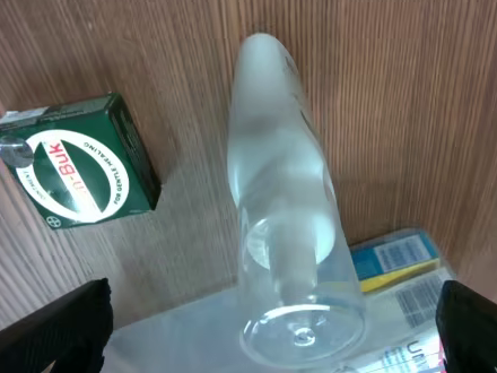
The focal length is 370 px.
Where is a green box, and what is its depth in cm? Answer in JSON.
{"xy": [68, 146], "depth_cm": 17.8}
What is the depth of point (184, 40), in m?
0.179
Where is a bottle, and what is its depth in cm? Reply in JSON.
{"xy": [299, 292], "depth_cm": 8.3}
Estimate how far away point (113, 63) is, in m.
0.183
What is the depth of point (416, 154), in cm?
22.5
